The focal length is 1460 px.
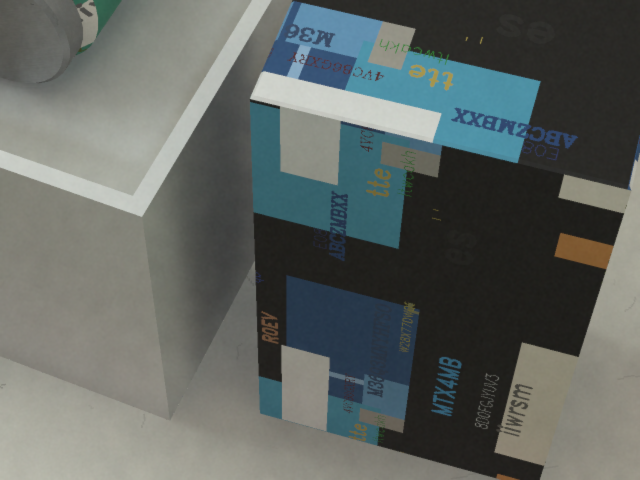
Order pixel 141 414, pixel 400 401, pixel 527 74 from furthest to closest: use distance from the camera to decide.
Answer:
pixel 141 414, pixel 400 401, pixel 527 74

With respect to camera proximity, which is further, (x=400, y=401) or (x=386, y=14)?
(x=400, y=401)

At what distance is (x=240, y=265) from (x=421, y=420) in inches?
3.73

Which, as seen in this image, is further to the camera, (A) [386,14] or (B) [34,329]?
(B) [34,329]

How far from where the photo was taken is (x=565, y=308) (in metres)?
0.406

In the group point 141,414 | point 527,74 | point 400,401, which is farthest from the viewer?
point 141,414

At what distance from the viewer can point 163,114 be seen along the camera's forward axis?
585 millimetres

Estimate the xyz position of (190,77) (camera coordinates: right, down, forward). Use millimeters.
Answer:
(-53, -67, 597)

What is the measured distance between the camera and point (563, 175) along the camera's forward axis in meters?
0.361

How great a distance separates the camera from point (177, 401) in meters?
0.509

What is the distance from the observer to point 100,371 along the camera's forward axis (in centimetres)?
49.9

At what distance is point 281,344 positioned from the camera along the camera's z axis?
0.467 meters

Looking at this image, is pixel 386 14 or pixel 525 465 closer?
pixel 386 14

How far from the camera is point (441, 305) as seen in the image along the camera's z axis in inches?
16.64

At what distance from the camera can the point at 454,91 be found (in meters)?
0.375

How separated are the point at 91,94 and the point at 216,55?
2.14 inches

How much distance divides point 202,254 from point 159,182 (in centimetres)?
6.6

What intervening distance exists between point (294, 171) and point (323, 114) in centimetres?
2.7

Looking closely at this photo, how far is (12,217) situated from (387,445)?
0.152 metres

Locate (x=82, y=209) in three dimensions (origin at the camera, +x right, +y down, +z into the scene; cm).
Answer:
(-6.8, -0.9, 42.0)

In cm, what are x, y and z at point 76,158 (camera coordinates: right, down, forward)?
(-9.5, -3.2, 57.1)

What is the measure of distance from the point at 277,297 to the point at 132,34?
0.205 metres

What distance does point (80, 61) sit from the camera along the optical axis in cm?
60.1
